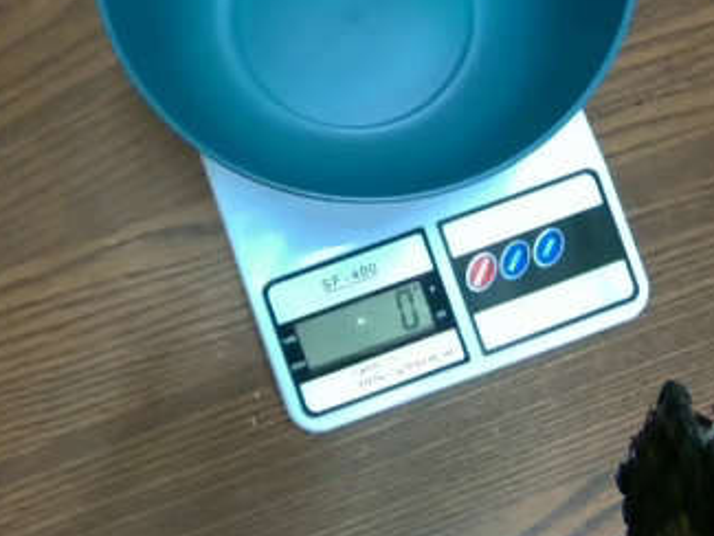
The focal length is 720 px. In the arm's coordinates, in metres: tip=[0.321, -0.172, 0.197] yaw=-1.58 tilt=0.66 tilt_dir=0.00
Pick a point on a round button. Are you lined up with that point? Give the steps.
Round button: at (552, 238)
Spot straight below the gripper: (304, 370)
Gap right in the image ≈ 0.099 m
Gap up in the image ≈ 0.052 m
Image right, in the arm's axes = (cos(yaw), sin(yaw)) = (cos(-1.58), sin(-1.58)) = (-0.009, -1.000)
Image up, in the arm's axes = (-sin(yaw), cos(yaw)) = (1.000, -0.009)
Move = gap right × image right + gap up × image up = 0.099 × (-0.009, -1.000) + 0.052 × (1.000, -0.009) = (0.051, -0.099) m
New position = tip + move = (0.321, -0.172) + (0.051, -0.099) = (0.372, -0.271) m
Distance to move = √(0.051² + (-0.099)²) = 0.111 m
Lined up (within 0.02 m)? 0.111 ≥ 0.02, so no
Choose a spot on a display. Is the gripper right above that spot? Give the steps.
Display: at (365, 326)
Spot straight below the gripper: (304, 370)
Gap right in the image ≈ 0.024 m
Gap up in the image ≈ 0.017 m
Image right, in the arm's axes = (cos(yaw), sin(yaw)) = (cos(-1.58), sin(-1.58)) = (-0.009, -1.000)
Image up, in the arm's axes = (-sin(yaw), cos(yaw)) = (1.000, -0.009)
Move = gap right × image right + gap up × image up = 0.024 × (-0.009, -1.000) + 0.017 × (1.000, -0.009) = (0.017, -0.024) m
New position = tip + move = (0.321, -0.172) + (0.017, -0.024) = (0.338, -0.196) m
Distance to move = √(0.017² + (-0.024)²) = 0.029 m
Lined up (within 0.02 m)? 0.029 ≥ 0.02, so no
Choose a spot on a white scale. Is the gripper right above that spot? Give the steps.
White scale: at (416, 293)
Spot straight below the gripper: (304, 370)
Gap right in the image ≈ 0.044 m
Gap up in the image ≈ 0.030 m
Image right, in the arm's axes = (cos(yaw), sin(yaw)) = (cos(-1.58), sin(-1.58)) = (-0.009, -1.000)
Image up, in the arm's axes = (-sin(yaw), cos(yaw)) = (1.000, -0.009)
Move = gap right × image right + gap up × image up = 0.044 × (-0.009, -1.000) + 0.030 × (1.000, -0.009) = (0.030, -0.044) m
New position = tip + move = (0.321, -0.172) + (0.030, -0.044) = (0.351, -0.216) m
Distance to move = √(0.030² + (-0.044)²) = 0.053 m
Lined up (within 0.02 m)? 0.053 ≥ 0.02, so no
